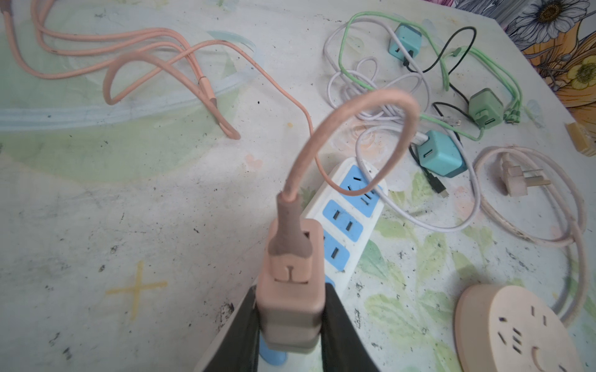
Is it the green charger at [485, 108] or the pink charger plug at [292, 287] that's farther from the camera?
The green charger

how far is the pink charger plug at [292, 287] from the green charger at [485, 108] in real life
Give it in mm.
About 385 mm

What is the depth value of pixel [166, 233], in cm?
About 15 cm

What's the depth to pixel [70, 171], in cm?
About 15 cm

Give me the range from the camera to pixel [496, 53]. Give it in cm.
About 46 cm

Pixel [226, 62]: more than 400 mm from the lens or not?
No

